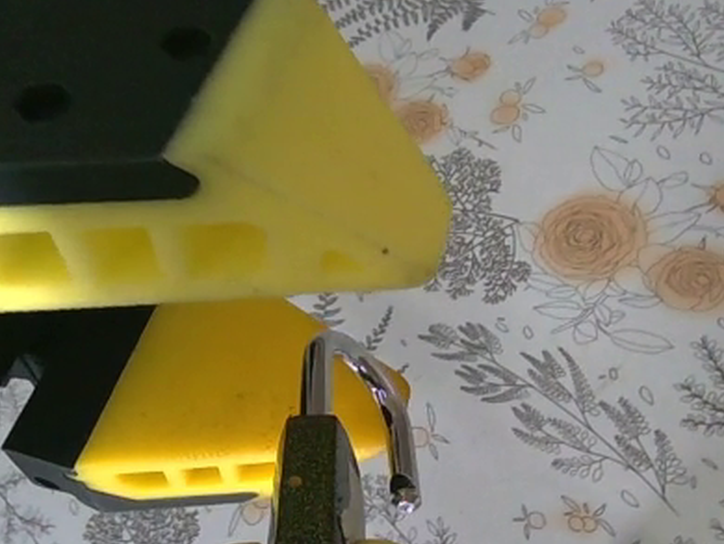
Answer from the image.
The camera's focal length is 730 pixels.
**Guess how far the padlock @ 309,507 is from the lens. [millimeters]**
87

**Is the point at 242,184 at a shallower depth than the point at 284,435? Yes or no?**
Yes.

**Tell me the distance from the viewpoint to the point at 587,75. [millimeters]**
339

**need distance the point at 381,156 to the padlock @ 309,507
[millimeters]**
44

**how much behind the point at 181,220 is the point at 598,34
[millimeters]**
274

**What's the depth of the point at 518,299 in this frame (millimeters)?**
292

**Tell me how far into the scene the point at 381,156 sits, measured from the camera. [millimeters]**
90

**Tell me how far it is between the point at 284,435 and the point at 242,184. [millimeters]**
39

